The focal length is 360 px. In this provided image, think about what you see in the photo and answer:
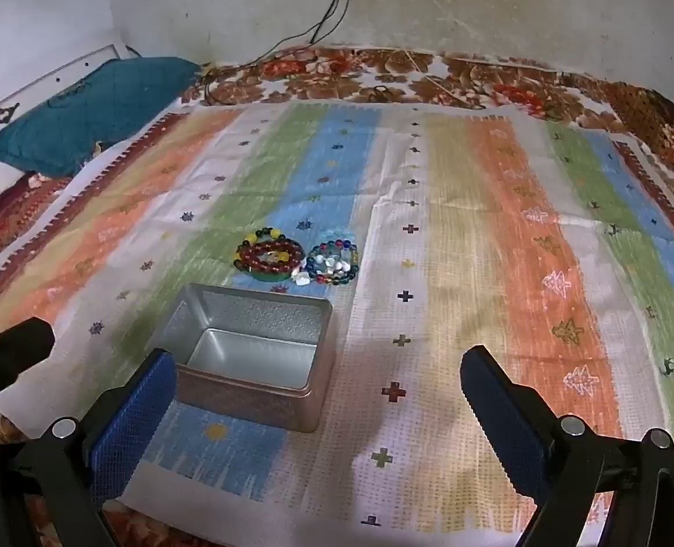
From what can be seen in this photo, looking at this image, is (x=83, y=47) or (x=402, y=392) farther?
(x=83, y=47)

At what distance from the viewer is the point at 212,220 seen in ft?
1.630

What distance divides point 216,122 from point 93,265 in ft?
1.649

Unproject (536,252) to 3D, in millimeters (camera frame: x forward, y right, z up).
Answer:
(409, 257, 25)

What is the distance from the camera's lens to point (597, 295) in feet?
1.154

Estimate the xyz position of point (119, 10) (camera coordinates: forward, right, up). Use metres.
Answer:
(0.906, -0.835, 1.012)

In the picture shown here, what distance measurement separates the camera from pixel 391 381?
0.295m

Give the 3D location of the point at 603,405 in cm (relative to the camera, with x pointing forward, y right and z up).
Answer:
(25.5, 25.5, -12.9)

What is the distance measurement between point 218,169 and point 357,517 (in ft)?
1.910

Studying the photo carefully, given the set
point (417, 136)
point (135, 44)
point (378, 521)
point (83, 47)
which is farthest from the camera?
point (135, 44)

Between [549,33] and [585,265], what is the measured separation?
84.9cm

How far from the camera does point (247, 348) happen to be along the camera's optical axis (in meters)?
0.336

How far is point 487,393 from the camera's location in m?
0.096

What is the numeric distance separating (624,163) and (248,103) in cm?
96.1

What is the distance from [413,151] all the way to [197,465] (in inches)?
22.53

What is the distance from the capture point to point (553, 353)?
30.9 cm

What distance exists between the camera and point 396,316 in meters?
0.353

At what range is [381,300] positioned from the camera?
37.1cm

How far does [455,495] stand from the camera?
0.222 m

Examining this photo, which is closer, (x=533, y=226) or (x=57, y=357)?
(x=57, y=357)

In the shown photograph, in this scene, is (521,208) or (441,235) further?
(521,208)

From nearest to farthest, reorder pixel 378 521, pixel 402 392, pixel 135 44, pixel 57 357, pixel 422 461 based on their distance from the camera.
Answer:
pixel 378 521
pixel 422 461
pixel 402 392
pixel 57 357
pixel 135 44

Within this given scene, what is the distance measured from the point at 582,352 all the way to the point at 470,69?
33.23 inches
